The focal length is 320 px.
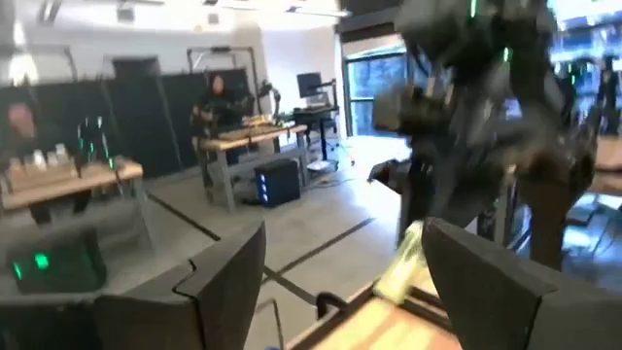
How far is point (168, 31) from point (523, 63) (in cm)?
459.3

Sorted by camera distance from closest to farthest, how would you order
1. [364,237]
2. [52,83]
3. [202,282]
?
[202,282] → [364,237] → [52,83]

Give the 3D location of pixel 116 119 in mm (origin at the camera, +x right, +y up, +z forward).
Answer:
(-2455, 731, 3870)

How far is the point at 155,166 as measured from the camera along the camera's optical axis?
425.2cm

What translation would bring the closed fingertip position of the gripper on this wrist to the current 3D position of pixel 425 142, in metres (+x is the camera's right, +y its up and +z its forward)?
(0.088, 0.051, 0.169)

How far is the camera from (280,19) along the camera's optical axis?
462.6cm

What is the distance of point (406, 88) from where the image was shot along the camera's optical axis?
25.1 cm

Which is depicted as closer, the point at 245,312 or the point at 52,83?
the point at 245,312

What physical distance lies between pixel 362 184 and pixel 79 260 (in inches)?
117.58

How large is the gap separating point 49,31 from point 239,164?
2.563 metres

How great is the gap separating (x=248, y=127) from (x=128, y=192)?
4.666ft

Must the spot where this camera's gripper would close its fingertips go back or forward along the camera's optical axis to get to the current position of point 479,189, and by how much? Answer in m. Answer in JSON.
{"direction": "forward", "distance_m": 0.138}

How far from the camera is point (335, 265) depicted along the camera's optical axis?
2.427 meters

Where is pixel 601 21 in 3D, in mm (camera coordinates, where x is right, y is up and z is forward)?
(3145, 1713, 3432)

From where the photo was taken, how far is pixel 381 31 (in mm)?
4976

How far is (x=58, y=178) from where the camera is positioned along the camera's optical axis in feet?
7.567

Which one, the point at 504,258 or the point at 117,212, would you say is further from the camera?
the point at 117,212

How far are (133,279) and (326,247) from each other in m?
1.546

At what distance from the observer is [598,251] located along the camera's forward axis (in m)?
2.063

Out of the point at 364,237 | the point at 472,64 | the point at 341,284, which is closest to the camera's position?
the point at 472,64

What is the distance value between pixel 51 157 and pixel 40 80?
1835mm

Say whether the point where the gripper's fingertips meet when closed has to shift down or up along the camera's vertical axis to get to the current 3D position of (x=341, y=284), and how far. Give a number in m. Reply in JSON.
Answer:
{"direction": "down", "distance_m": 0.725}

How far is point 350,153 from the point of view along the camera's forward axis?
17.027 ft

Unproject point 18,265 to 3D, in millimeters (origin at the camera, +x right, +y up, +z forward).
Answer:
(-1935, -575, 2045)

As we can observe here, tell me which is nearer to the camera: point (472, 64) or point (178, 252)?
point (472, 64)

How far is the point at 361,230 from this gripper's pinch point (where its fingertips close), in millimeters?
2857

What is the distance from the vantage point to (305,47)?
194.60 inches
